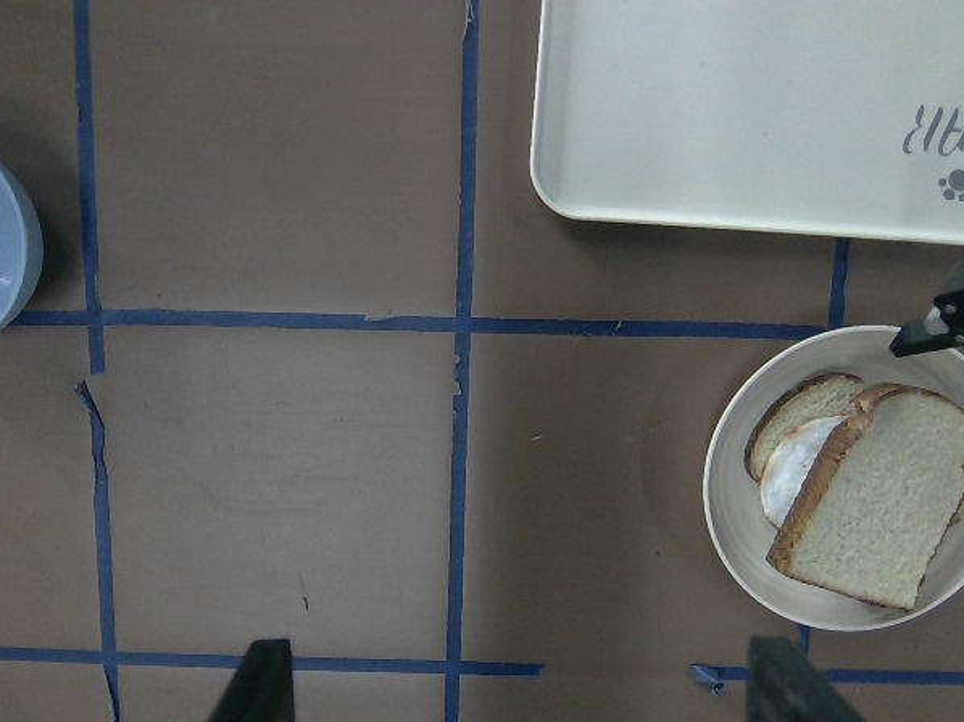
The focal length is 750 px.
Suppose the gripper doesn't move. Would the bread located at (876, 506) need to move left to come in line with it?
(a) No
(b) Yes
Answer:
b
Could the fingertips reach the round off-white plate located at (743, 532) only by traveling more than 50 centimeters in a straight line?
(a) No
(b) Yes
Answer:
a
